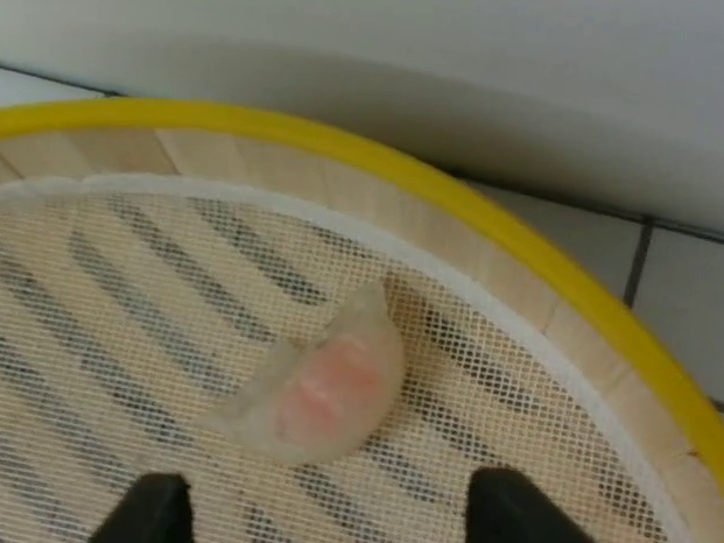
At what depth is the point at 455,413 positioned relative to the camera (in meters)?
0.25

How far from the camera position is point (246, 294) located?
26.6 centimetres

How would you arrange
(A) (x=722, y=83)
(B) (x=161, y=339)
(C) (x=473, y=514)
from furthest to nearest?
(B) (x=161, y=339)
(A) (x=722, y=83)
(C) (x=473, y=514)

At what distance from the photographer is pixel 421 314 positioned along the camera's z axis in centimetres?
24.6

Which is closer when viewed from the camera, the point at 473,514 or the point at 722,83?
the point at 473,514

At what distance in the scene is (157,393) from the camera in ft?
0.85

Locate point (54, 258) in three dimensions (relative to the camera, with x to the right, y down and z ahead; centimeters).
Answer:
(-8.1, -0.4, 27.2)

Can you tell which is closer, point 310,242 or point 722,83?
point 722,83

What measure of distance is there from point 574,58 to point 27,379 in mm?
153

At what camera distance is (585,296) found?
218 millimetres

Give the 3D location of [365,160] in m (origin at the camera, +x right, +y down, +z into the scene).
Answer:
(0.001, -0.024, 0.226)

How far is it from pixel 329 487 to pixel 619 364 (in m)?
0.07

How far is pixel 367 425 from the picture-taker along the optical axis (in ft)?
0.75

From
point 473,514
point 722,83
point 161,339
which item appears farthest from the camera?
point 161,339

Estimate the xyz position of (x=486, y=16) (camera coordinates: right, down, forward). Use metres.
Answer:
(0.024, -0.049, 0.205)

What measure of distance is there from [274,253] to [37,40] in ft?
0.28

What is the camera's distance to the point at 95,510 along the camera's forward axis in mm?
252

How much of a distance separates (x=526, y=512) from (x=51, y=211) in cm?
20.3

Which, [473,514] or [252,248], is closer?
[473,514]

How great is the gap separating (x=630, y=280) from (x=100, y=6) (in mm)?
148

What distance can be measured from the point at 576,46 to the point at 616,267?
8.5 cm

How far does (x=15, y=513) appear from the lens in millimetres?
253

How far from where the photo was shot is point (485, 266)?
23.1 cm
